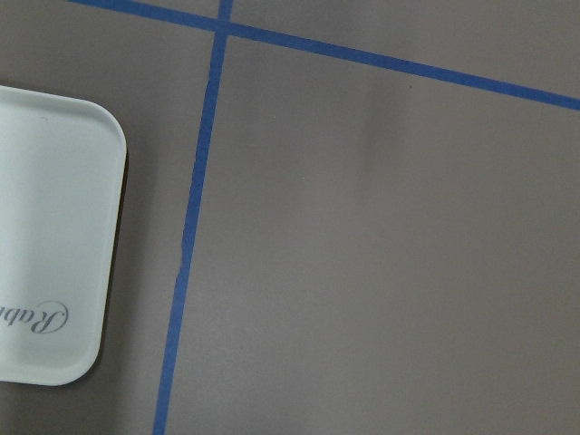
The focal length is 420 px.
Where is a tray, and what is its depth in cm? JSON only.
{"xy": [54, 227], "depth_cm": 32.3}
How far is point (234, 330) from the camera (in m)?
0.350
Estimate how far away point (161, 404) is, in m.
0.346
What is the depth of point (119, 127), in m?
0.320
